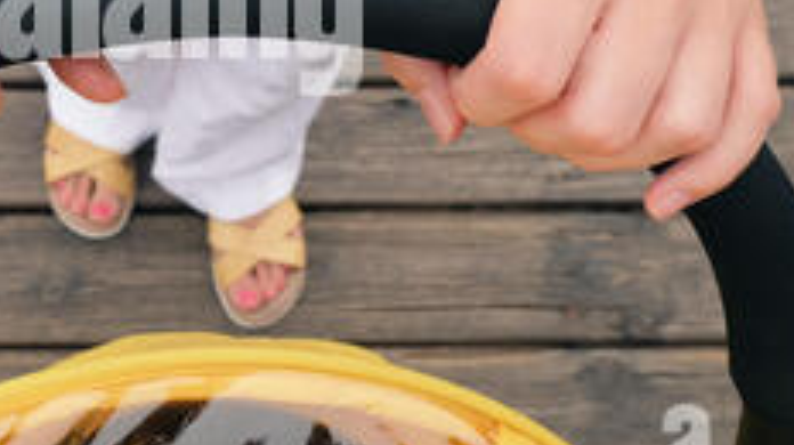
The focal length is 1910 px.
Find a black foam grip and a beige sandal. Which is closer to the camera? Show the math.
Black foam grip: at (391, 15), depth ~ 67.6 cm
Beige sandal: at (251, 251), depth ~ 159.6 cm
Depths: 67.6 < 159.6
Closer to the camera: black foam grip
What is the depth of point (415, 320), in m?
1.624
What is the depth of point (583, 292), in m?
1.633
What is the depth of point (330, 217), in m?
1.681
